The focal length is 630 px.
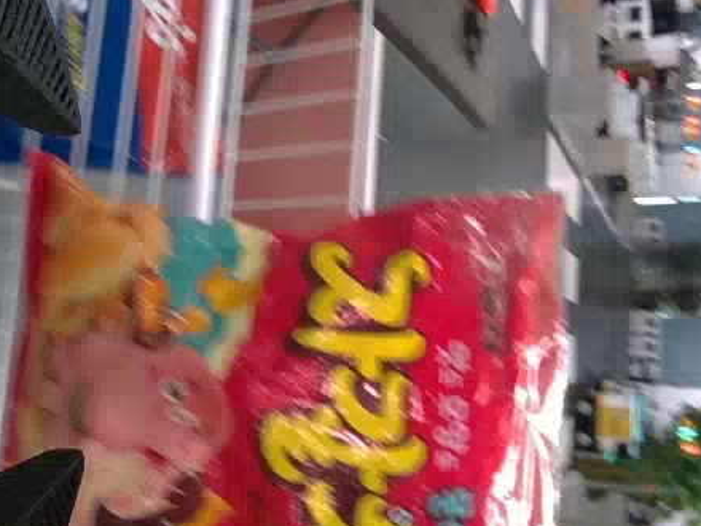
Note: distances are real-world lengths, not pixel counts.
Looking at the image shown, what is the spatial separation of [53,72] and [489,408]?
0.170 meters

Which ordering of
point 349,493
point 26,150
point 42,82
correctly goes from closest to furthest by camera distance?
point 42,82 → point 349,493 → point 26,150

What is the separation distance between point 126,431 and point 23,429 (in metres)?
0.050

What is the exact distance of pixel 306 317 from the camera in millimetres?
219

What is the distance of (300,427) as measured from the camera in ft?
0.685

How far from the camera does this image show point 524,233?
0.247 m

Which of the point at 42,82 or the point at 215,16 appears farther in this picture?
the point at 215,16

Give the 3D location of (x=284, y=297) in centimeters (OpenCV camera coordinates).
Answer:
(-2.4, 1.2, 22.5)

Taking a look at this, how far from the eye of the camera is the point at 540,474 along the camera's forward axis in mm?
231

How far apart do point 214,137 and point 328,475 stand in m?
0.216

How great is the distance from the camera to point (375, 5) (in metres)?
0.963

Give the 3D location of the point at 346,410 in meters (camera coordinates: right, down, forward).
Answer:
(-0.001, 0.050, 0.210)

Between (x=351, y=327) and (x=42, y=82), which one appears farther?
(x=351, y=327)

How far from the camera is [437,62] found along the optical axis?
3.888 ft

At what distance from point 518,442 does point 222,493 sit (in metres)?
0.107

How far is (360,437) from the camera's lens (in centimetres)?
21.0

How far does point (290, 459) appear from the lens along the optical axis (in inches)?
8.23

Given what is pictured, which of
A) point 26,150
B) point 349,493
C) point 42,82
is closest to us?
point 42,82

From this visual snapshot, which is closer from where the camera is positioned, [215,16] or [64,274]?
[64,274]

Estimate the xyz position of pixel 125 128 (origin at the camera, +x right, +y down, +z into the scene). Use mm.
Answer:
(-122, -73, 337)

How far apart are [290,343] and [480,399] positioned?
6.9cm

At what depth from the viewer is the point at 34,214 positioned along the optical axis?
9.99 inches

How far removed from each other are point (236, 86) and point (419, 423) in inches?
8.50
